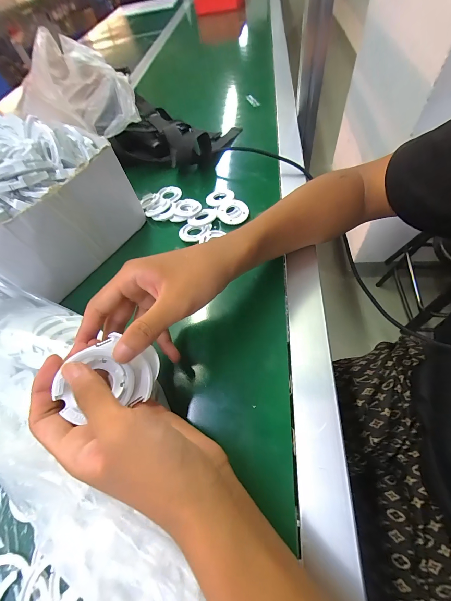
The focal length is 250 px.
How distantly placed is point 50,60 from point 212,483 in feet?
1.86

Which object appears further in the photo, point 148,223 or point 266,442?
point 148,223

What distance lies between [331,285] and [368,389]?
3.215 feet

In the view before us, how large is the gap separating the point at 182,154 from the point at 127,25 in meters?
0.99

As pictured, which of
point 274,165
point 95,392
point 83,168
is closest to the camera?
point 95,392

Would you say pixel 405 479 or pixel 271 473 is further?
pixel 405 479

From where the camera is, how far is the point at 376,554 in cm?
31.3

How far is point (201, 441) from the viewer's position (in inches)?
6.59

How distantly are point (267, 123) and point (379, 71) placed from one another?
102.3 cm

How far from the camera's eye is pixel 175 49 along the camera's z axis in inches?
27.39

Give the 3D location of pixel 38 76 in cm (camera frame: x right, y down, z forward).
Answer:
(-24.8, -29.7, 33.1)

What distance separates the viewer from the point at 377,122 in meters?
1.13

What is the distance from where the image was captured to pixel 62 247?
29.0 cm

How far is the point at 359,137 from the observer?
1162 mm

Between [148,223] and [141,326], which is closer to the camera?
[141,326]

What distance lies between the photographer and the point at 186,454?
0.459 feet

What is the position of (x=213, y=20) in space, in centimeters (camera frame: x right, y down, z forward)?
(-4.3, -102.2, 90.6)

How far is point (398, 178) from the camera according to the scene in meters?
0.25

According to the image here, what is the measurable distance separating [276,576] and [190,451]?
0.07 metres

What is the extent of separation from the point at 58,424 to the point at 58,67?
1.601 ft

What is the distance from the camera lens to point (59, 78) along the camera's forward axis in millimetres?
375

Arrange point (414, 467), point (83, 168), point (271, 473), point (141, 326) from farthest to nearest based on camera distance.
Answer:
1. point (414, 467)
2. point (83, 168)
3. point (271, 473)
4. point (141, 326)

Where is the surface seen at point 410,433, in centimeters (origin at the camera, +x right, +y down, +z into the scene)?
(24.9, 17.9, 33.5)
